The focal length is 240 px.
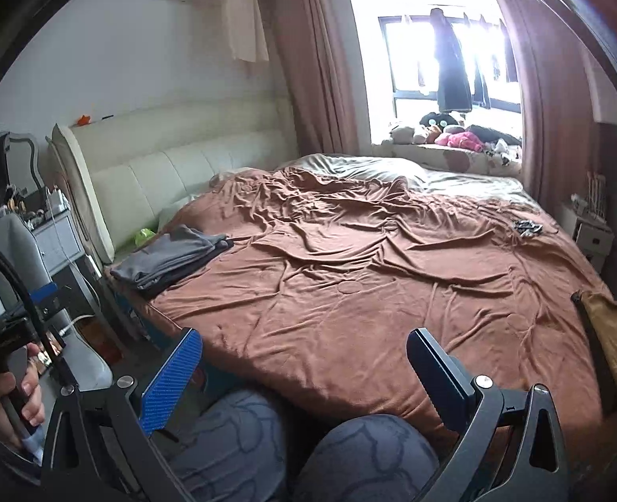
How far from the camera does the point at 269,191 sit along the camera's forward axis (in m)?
1.195

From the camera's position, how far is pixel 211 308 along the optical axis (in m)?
0.514

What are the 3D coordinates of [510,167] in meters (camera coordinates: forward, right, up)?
(1.215, 1.344, 0.570)

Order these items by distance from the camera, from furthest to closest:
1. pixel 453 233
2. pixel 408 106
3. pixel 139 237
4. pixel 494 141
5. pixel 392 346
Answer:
pixel 408 106
pixel 494 141
pixel 139 237
pixel 453 233
pixel 392 346

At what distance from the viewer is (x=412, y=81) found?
173.6cm

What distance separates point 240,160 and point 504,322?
1.748 metres

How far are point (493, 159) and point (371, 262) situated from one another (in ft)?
4.693

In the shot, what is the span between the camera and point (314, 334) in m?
0.411

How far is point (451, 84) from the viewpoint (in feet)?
4.819

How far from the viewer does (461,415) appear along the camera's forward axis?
0.060 m

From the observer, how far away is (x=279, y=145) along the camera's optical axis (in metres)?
2.016

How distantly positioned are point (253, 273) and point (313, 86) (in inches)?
64.71

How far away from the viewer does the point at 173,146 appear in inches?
47.66

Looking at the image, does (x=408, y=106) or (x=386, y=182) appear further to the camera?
(x=408, y=106)

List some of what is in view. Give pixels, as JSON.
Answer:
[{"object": "tan cloth", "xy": [600, 328]}]

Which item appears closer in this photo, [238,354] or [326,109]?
[238,354]

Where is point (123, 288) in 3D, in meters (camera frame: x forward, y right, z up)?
(0.621, -0.569, -0.109)

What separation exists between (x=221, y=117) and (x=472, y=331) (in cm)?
183.5
